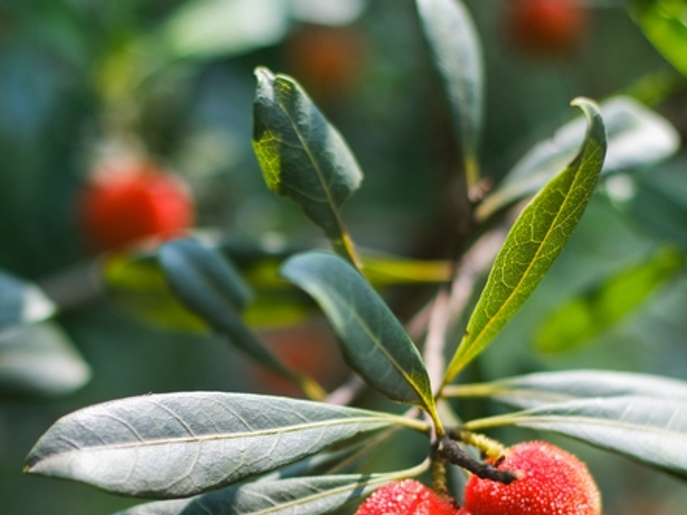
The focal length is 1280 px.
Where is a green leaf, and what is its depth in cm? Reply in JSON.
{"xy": [190, 439], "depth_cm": 22.3}
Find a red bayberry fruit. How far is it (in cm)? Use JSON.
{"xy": [535, 507], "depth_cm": 23.3}
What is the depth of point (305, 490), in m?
0.240
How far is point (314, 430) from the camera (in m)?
0.232
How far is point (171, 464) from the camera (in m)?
0.220
